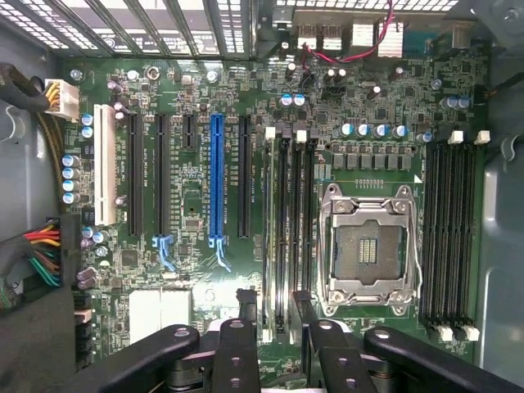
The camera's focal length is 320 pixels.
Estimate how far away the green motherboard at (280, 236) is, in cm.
24.8
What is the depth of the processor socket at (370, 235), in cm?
24.8
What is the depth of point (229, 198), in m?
0.245
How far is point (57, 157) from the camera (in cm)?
23.5
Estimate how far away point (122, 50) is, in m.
0.227
